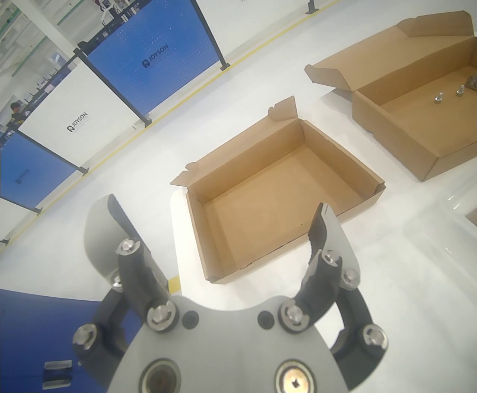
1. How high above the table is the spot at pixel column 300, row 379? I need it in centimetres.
27.5
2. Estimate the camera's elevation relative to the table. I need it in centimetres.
34.5
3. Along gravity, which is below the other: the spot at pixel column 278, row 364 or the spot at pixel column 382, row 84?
spot at pixel column 382, row 84
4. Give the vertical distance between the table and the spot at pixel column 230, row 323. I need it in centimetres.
27.8
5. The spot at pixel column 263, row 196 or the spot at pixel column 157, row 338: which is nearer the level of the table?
spot at pixel column 263, row 196
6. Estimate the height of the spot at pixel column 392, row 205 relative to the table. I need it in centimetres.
0.0
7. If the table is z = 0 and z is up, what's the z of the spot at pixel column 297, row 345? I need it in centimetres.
27.1
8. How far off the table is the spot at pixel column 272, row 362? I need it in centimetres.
27.7
